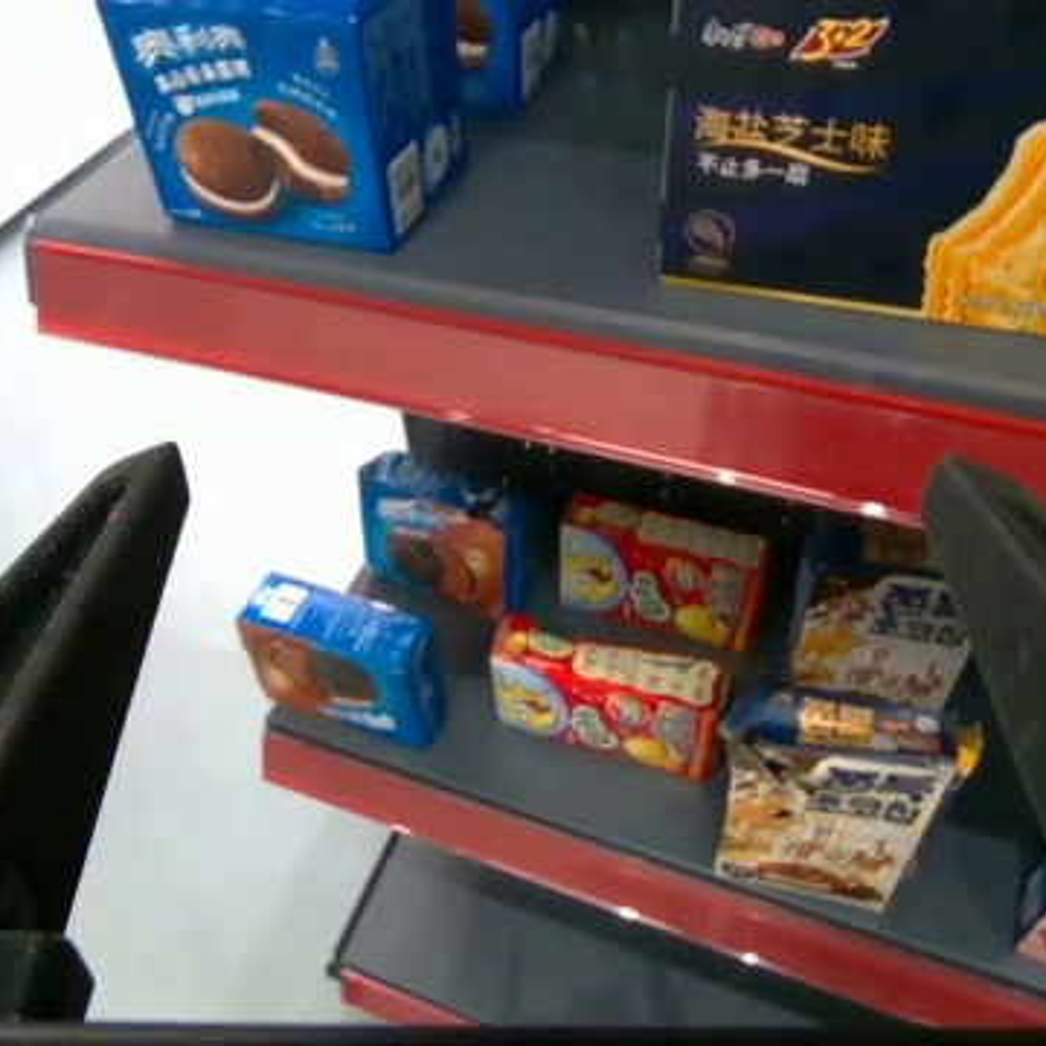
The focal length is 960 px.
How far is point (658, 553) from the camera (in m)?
0.649
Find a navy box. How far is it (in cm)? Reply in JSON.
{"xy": [294, 91], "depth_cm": 32.6}
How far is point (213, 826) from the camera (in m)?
1.121
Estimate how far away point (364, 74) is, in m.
0.314
